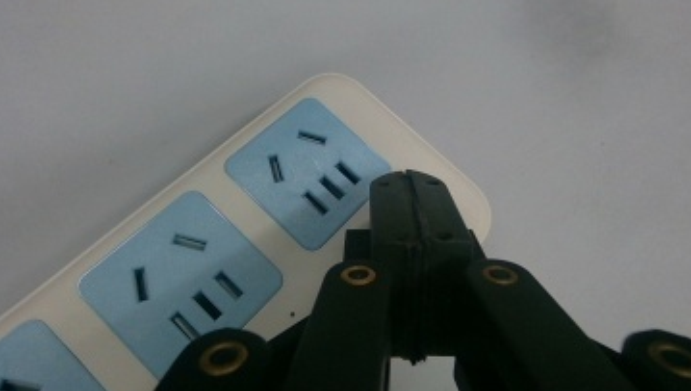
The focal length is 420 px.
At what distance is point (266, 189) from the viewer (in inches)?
4.35

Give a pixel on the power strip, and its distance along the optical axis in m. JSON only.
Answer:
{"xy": [247, 230], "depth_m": 0.106}

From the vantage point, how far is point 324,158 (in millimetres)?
116

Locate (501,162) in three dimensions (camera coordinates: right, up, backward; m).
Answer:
(0.061, 0.013, -0.159)

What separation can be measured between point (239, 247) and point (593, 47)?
0.606 feet

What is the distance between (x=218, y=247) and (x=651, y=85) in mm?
202

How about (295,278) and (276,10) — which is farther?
(276,10)

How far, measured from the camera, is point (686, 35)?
20.0 cm

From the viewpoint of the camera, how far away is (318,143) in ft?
0.385

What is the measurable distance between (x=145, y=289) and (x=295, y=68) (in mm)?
98

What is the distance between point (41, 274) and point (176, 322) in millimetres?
57

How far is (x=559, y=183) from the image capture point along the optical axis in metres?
0.160

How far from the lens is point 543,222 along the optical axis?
0.501 ft

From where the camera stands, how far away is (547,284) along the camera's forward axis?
145mm

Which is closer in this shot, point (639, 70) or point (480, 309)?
point (480, 309)

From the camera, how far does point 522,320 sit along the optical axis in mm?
60

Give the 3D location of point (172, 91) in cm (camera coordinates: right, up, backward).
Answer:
(-6.1, 3.7, -15.0)

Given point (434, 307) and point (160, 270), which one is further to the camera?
point (160, 270)
